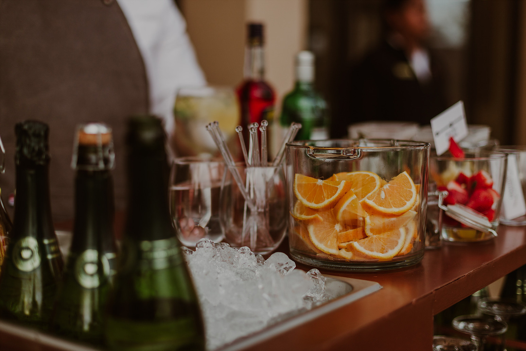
The object referred to as the clear glass tumbler at pixel (196, 199) is roughly 13.0 cm long.
The width across the glass bowl of orange slices works out to 17.4 cm.
The maximum extent of the orange slice at pixel (318, 191) is roughly 6.9 cm.
